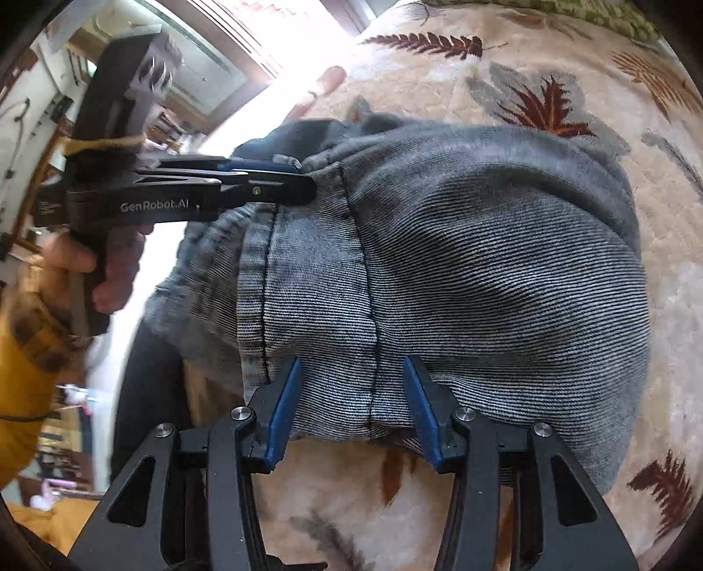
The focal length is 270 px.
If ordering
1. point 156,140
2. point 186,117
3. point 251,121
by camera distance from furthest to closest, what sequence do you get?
point 156,140
point 186,117
point 251,121

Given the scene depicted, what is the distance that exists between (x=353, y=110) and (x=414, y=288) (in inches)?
7.95

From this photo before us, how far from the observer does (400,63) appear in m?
0.209

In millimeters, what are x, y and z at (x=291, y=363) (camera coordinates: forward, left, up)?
(111, 24, -30)

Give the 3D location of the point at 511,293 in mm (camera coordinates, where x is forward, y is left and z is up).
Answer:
(89, -61, 0)

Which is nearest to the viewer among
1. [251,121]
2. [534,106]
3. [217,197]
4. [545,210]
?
[545,210]

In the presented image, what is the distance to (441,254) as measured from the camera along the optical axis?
10.4 centimetres

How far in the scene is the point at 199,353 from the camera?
0.161 metres

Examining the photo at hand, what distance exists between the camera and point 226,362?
0.501 ft

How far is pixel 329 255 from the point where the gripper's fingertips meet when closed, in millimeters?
56

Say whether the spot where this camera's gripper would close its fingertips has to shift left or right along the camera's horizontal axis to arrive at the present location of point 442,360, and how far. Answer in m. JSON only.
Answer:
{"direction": "right", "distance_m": 0.038}

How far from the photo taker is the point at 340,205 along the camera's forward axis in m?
0.141

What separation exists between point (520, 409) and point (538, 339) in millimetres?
28

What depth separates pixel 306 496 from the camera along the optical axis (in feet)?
0.446

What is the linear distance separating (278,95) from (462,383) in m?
1.833

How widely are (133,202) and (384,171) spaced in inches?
4.75

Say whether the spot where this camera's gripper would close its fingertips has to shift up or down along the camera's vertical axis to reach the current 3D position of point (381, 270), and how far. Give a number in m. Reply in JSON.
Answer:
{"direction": "up", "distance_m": 0.047}

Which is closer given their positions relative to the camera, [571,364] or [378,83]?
[571,364]

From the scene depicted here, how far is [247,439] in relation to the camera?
0.069 meters

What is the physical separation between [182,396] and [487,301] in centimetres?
27.8

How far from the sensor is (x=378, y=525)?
0.371 feet

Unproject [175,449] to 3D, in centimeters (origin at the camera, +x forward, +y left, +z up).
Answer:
(5.8, 5.2, -4.7)

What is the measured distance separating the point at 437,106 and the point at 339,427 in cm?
23.3

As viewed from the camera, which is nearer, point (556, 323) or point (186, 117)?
point (556, 323)

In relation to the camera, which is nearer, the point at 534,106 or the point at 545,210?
the point at 545,210

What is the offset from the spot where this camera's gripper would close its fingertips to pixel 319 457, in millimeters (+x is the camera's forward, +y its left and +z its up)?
(13, 19, -63)

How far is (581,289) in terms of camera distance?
74 mm
